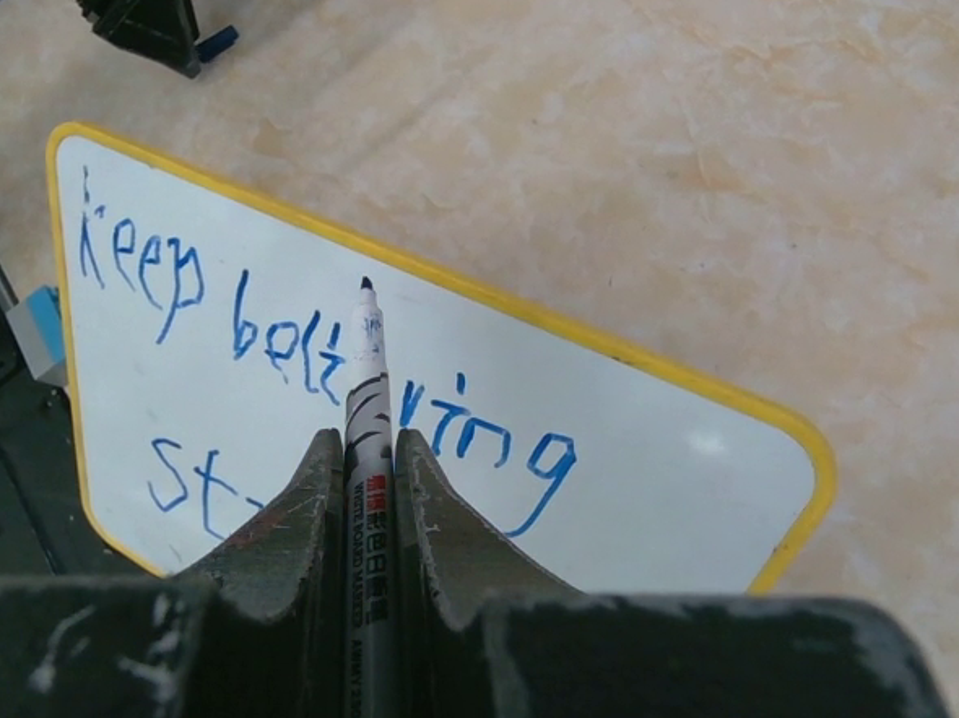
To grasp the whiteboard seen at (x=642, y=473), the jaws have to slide right.
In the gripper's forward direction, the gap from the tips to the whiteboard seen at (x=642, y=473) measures 1.7 inches.
